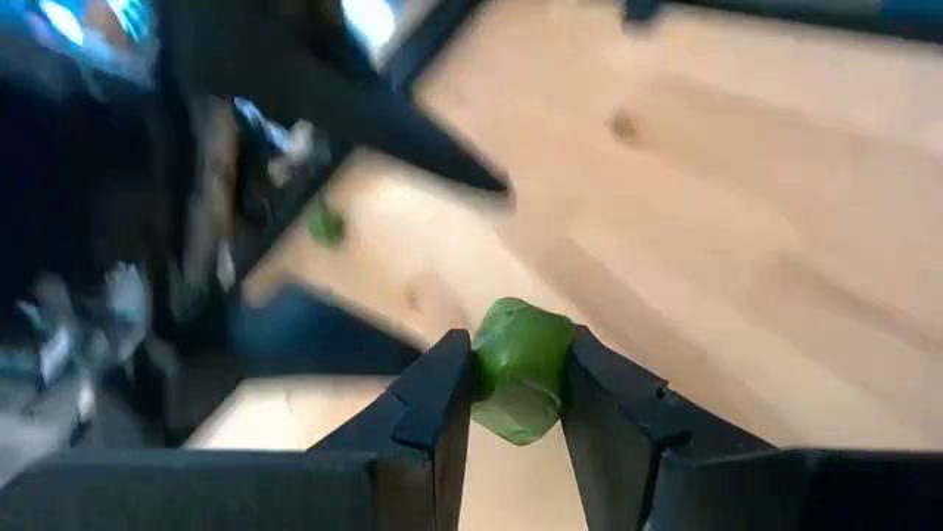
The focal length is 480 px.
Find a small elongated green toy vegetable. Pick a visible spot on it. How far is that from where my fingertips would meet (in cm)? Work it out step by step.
Where the fingertips would meet: at (519, 354), depth: about 11.0 cm
Small elongated green toy vegetable: at (522, 339), depth: about 9.2 cm
Forward = object depth - fingertip depth = 9.2 - 11.0 = -1.8 cm
Right of the fingertips: about -0.1 cm
Down from the fingertips: about -0.6 cm
Distance = sqrt(forward^2 + right^2 + down^2) = sqrt((-1.8)^2 + (-0.1)^2 + (-0.6)^2) = 1.9 cm
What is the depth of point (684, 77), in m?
0.278
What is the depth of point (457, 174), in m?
0.115
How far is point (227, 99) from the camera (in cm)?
10.4
